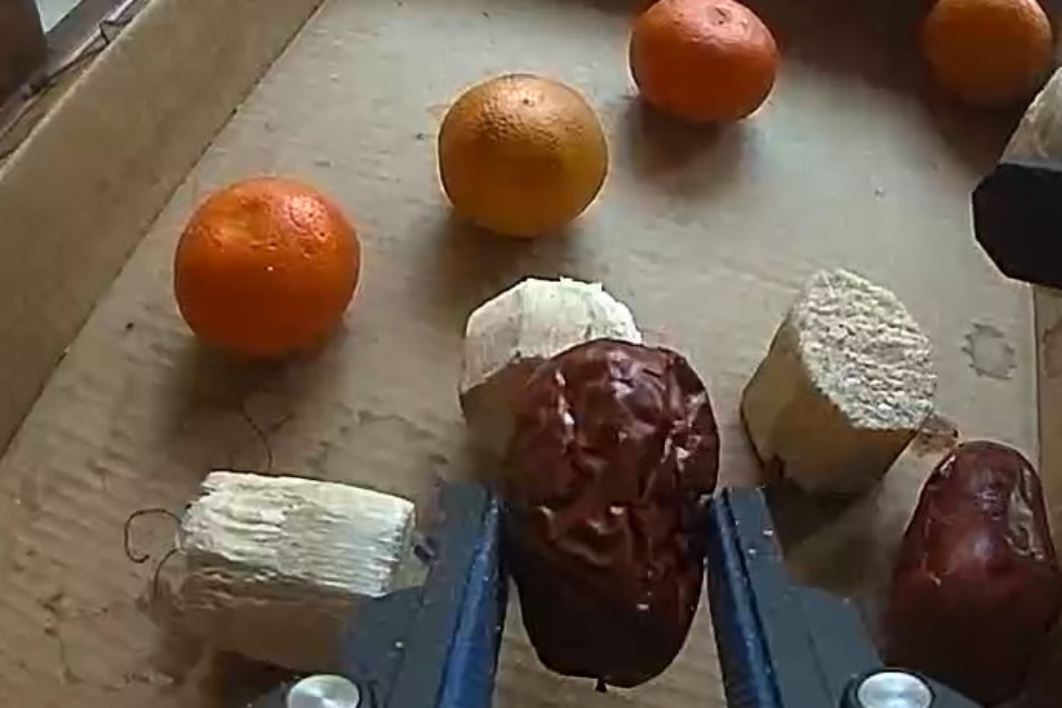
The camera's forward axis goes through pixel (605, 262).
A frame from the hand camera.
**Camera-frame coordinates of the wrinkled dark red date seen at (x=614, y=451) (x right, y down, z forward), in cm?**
0.1, 2.2, 11.4

